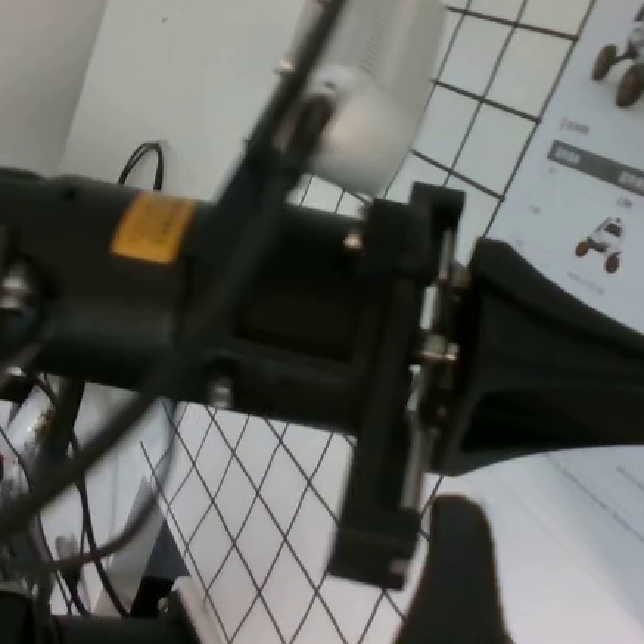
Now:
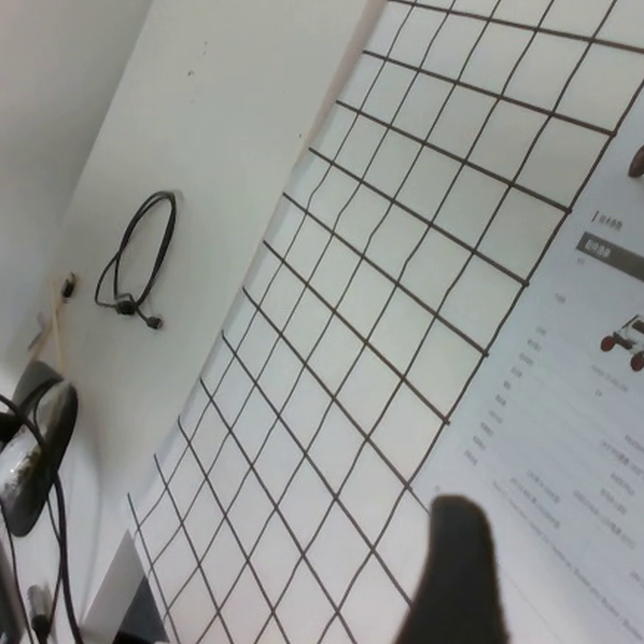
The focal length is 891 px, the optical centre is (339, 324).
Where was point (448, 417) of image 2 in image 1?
hidden
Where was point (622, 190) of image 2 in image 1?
[587, 94]
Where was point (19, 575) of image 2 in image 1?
[45, 528]
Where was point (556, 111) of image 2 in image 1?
[520, 21]
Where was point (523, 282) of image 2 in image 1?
[500, 197]
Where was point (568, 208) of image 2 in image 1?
[537, 118]
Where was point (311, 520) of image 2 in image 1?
[314, 450]
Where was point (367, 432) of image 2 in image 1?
hidden
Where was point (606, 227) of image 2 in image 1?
[574, 133]
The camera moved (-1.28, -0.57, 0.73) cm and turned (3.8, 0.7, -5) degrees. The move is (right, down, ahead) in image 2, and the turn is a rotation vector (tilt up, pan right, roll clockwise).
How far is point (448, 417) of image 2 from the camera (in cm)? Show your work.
In image 1: hidden, so can't triangulate
Depth by eye ≈ 45.8 cm
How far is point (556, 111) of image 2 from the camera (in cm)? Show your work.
In image 1: (520, 21)
Lens distortion: small
Corrected for the turn = (520, 21) rotated by (-3.8, -0.7, 5) degrees = (528, 102)
Parallax in x = 528 - 556 = -28 px
Pixels from centre = 528 - 339 = 189 px
Depth = (focal length × move right - pixels from centre × move ahead) / parallax = (891 × (-1.28) - 189 × 0.73) / (-28) = (-1140.48 - 137.97) / (-28) = -1278.45 / (-28) = 45.7 cm
